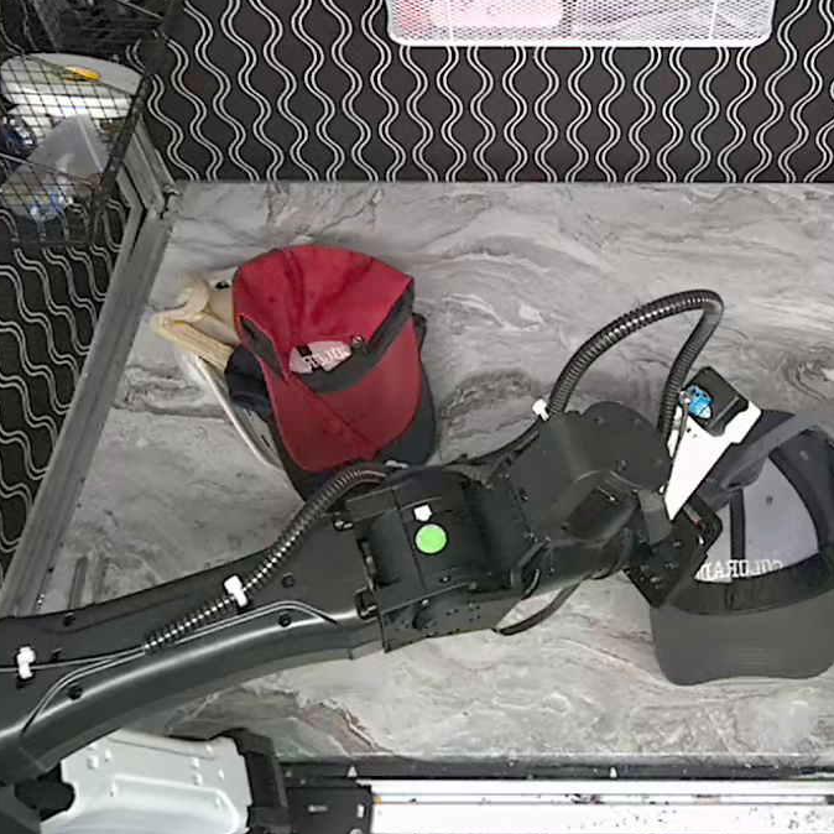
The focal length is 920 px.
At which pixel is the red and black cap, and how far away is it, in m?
(332, 344), 0.953 m
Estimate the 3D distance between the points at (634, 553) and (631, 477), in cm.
10.9
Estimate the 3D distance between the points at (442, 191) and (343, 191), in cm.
13.3
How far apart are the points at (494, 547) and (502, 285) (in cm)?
64.2
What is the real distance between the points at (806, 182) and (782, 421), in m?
0.691
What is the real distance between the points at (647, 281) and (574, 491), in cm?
69.0
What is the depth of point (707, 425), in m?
0.551
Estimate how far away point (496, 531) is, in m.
0.503
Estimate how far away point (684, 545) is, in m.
0.565
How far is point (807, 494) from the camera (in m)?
0.792
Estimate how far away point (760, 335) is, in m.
1.081
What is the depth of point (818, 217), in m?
1.204
